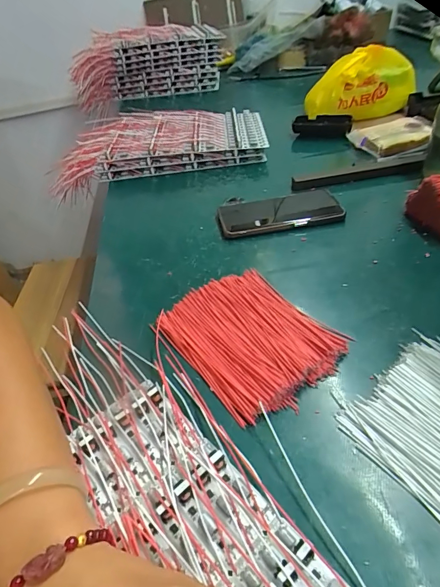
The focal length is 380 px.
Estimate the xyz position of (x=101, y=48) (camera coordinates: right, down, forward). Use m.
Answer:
(-0.300, -0.622, 0.962)

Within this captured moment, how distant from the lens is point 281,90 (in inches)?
39.57

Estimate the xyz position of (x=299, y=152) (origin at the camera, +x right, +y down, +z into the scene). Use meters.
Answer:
(0.146, -0.259, 0.696)

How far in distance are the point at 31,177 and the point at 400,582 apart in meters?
1.632

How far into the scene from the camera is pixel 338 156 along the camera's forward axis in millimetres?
651

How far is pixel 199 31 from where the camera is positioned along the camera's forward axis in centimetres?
97.4

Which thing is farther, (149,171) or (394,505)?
(149,171)

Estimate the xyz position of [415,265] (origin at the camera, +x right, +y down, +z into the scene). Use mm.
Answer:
(215, -31, 418)

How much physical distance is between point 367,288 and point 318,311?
0.060 meters

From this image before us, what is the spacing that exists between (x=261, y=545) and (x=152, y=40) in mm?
1117

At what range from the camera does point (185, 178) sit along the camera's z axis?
2.199ft

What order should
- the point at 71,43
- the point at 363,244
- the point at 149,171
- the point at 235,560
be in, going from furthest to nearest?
the point at 71,43, the point at 149,171, the point at 363,244, the point at 235,560

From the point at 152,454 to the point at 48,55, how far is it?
119.5 cm

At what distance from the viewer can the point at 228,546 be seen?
9.14 inches

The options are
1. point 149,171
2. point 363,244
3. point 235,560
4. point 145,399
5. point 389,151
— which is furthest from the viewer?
point 149,171

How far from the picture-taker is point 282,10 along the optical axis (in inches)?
40.62

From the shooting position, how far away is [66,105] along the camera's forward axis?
116.4 cm

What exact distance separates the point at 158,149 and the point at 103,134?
0.530ft

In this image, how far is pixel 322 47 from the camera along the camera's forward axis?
3.188 feet

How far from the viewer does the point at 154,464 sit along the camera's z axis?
0.274 m

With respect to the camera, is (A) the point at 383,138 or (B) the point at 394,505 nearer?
(B) the point at 394,505

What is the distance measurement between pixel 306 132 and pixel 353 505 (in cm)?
64.1

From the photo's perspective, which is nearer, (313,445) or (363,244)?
(313,445)
